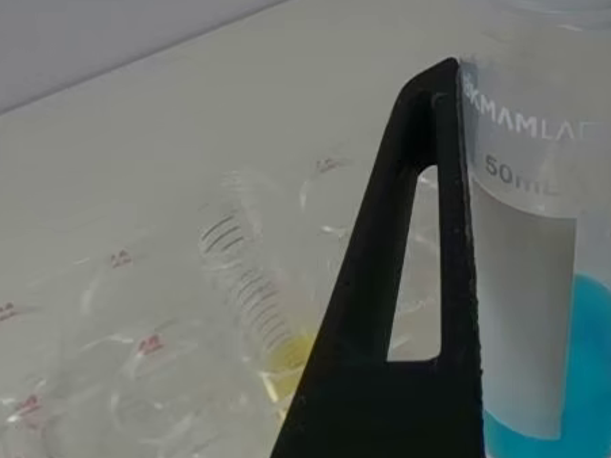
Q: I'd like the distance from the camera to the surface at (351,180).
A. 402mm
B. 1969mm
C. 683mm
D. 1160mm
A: A. 402mm
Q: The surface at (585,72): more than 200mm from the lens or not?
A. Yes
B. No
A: B. No
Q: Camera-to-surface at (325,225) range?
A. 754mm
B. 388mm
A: B. 388mm
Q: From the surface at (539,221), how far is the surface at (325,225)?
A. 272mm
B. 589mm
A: A. 272mm
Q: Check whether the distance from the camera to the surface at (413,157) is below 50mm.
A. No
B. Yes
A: A. No
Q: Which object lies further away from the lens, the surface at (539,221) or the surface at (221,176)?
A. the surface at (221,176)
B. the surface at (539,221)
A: A. the surface at (221,176)
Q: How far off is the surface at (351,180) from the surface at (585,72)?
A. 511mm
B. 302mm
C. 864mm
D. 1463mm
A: B. 302mm
